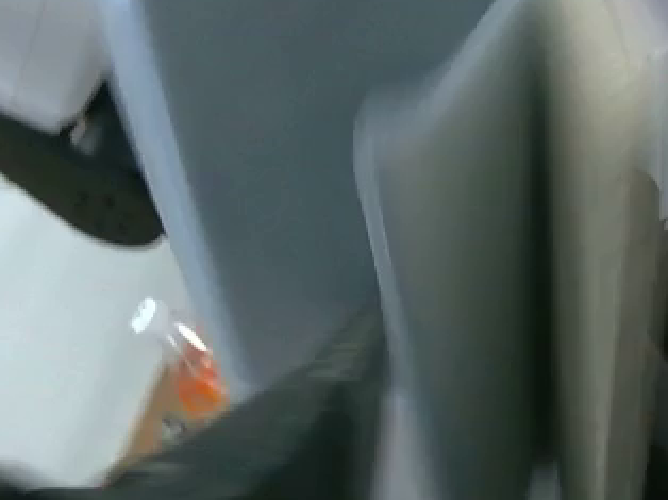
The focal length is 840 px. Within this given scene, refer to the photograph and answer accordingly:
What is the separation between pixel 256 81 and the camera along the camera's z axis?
112 millimetres

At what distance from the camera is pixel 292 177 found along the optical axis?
11.9 centimetres

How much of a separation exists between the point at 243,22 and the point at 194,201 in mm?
26

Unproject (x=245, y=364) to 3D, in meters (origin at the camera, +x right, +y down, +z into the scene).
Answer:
(-0.013, 0.018, 0.133)

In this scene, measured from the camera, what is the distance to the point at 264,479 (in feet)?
0.239

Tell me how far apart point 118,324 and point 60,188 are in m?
2.529

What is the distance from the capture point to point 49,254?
9.366 feet

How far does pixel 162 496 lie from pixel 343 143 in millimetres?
61

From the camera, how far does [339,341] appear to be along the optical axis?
0.389 ft

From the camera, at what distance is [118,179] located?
1.479 ft

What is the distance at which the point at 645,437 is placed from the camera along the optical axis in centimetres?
8.0

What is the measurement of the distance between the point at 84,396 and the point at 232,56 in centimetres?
284.8

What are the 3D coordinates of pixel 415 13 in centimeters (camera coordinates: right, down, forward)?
(1.1, -3.1, 10.8)

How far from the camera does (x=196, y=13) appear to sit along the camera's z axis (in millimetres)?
107

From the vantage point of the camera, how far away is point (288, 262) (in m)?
0.125

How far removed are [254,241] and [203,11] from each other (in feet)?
0.109

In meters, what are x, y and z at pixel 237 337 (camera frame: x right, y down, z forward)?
(-0.014, 0.013, 0.131)
